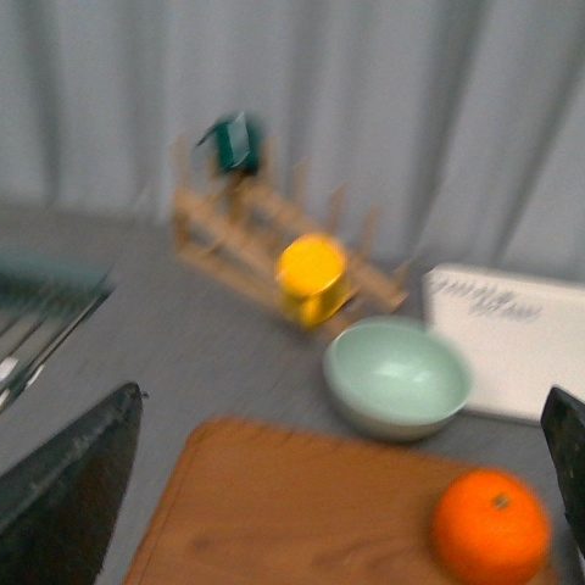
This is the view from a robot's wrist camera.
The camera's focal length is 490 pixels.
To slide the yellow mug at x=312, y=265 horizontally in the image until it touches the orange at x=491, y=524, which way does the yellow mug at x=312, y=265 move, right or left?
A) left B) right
B
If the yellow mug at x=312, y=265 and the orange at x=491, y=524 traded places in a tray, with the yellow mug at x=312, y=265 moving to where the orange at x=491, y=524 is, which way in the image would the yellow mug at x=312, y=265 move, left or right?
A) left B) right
B
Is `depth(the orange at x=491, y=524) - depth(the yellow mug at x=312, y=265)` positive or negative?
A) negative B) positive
A
